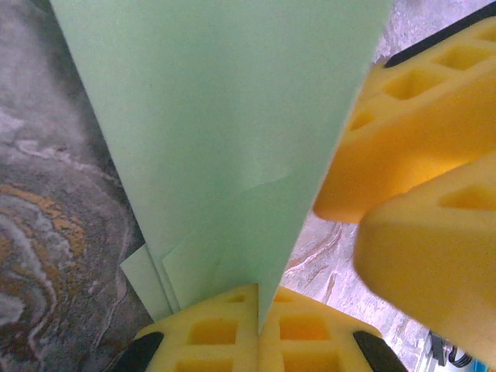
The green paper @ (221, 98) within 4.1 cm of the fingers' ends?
No.
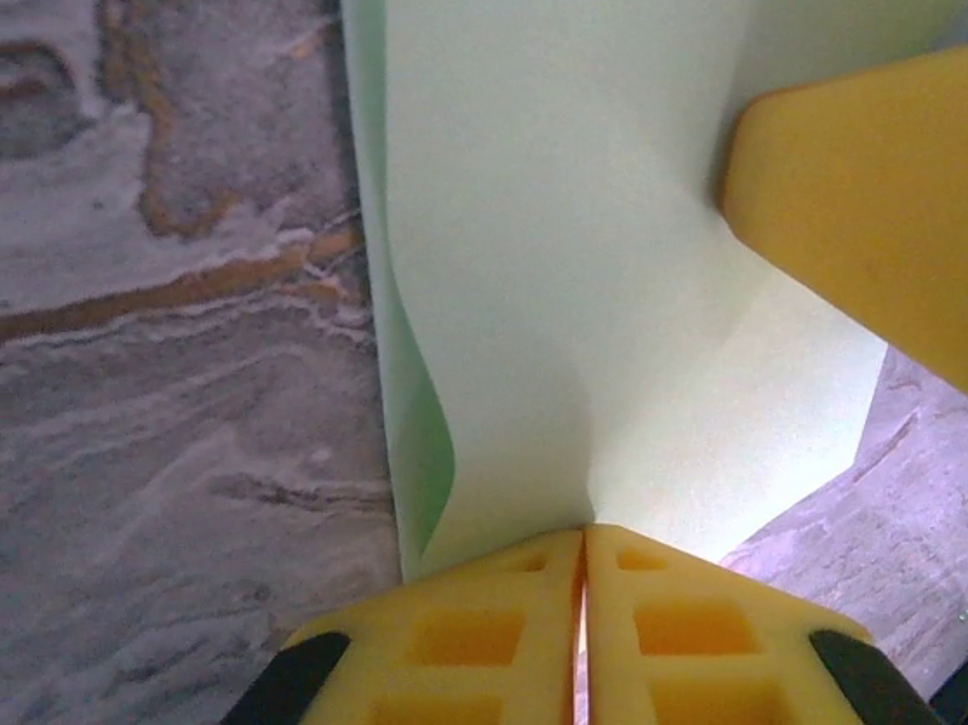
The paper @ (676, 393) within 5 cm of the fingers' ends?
Yes.
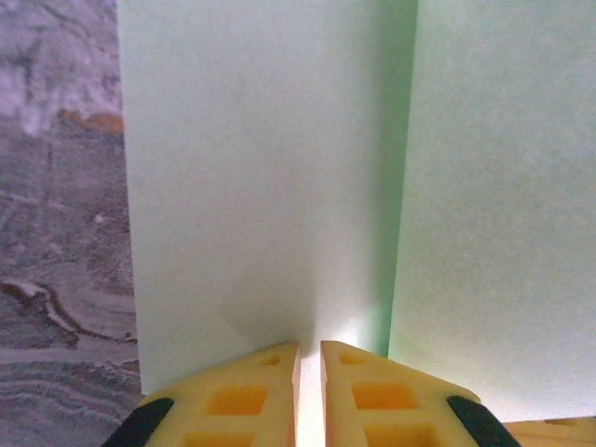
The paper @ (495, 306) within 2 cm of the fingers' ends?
No.
